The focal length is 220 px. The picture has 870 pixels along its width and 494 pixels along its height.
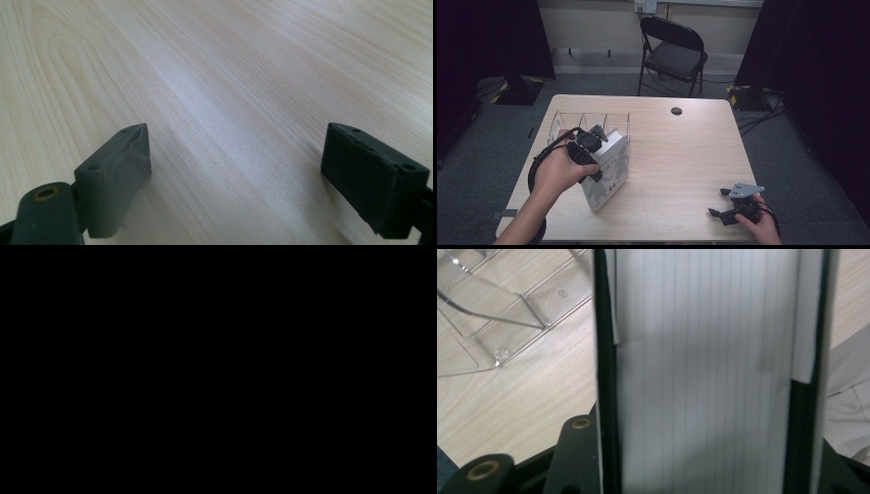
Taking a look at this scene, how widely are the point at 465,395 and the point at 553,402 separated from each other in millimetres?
103

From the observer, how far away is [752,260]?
52 millimetres

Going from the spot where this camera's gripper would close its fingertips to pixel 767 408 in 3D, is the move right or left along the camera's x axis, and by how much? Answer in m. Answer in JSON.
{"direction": "right", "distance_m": 0.019}

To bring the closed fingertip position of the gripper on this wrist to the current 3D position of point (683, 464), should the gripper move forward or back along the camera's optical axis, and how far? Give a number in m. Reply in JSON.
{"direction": "back", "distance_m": 0.055}

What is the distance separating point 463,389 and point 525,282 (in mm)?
145

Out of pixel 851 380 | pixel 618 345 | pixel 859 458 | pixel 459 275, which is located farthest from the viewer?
pixel 851 380

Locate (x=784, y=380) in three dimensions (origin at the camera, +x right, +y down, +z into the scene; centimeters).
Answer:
(3.3, 0.2, 5.6)

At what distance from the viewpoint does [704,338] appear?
54 mm

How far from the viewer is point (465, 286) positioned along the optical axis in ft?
0.81

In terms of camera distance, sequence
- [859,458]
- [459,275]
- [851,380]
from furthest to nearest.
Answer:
[851,380], [859,458], [459,275]

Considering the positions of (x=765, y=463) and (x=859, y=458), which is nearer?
(x=765, y=463)

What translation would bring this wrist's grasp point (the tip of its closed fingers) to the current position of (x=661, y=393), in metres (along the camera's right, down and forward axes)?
(-0.008, -0.002, -0.058)

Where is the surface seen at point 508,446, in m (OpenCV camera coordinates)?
(-0.178, 0.091, 0.268)

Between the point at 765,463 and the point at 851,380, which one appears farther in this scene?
the point at 851,380

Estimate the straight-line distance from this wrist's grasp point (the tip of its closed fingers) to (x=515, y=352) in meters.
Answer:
0.23

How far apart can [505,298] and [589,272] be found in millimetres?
100

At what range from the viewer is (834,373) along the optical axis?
36.7 centimetres

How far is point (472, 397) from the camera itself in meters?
0.26

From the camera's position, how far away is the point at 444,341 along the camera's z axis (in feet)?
0.82

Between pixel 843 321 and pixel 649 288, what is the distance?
326 millimetres

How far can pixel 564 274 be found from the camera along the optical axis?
0.25m

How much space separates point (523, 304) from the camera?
0.25 m

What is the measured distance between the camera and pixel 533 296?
0.25 metres

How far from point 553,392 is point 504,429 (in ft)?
0.25

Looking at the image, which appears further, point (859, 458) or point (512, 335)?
point (859, 458)

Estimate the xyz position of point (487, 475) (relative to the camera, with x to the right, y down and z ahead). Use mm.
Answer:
(-46, 28, 60)
